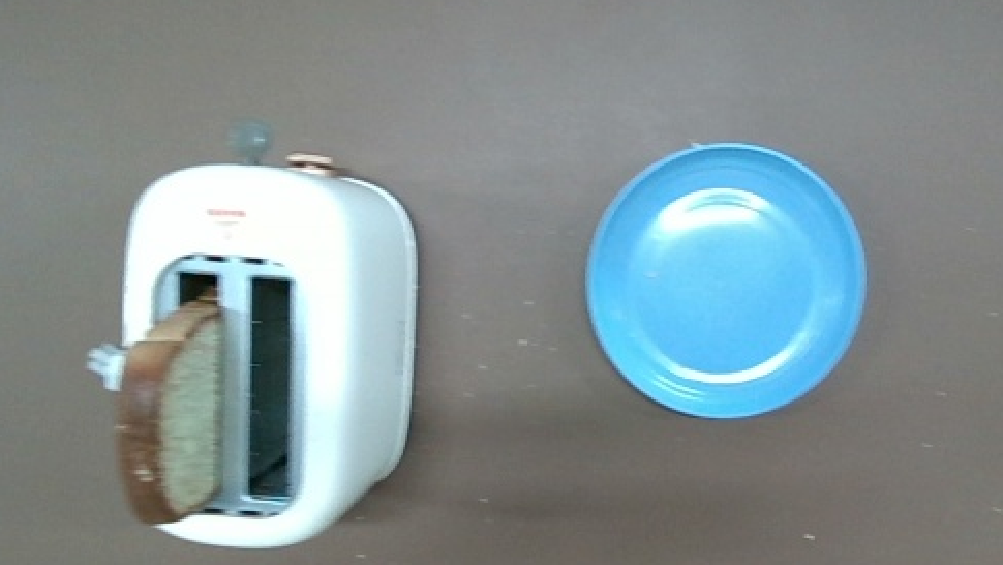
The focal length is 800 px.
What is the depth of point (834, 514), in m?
0.62
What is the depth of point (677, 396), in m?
0.60
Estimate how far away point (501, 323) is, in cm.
60.8
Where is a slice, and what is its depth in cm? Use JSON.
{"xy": [170, 398], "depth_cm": 39.5}
